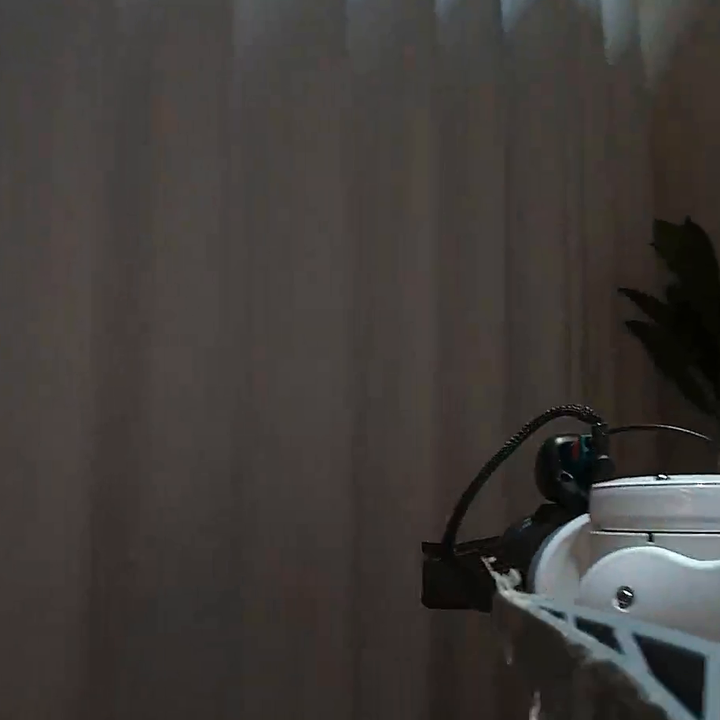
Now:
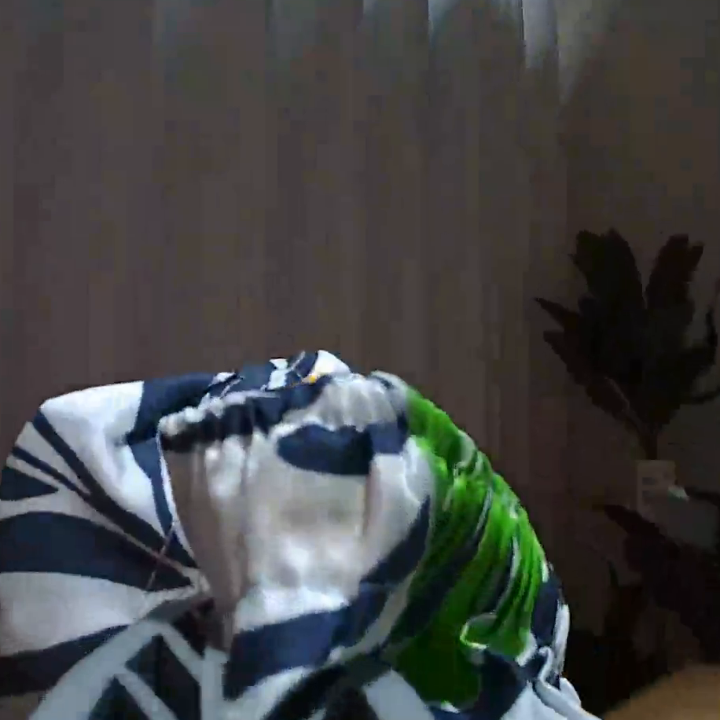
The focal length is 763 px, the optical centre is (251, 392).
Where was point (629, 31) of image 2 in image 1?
[711, 20]
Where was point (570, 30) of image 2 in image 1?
[652, 20]
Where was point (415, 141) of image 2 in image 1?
[490, 139]
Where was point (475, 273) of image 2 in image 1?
[554, 265]
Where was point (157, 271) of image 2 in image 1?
[240, 271]
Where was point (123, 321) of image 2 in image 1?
[209, 316]
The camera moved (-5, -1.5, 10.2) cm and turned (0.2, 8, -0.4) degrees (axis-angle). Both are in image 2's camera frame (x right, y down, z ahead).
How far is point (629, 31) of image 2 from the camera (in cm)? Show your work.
Same point in image 1: (711, 20)
Lens distortion: too large to triangulate
Depth by eye ≈ 190.5 cm
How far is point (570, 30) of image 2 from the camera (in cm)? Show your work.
Same point in image 1: (652, 20)
Lens distortion: too large to triangulate
Depth by eye ≈ 201.6 cm
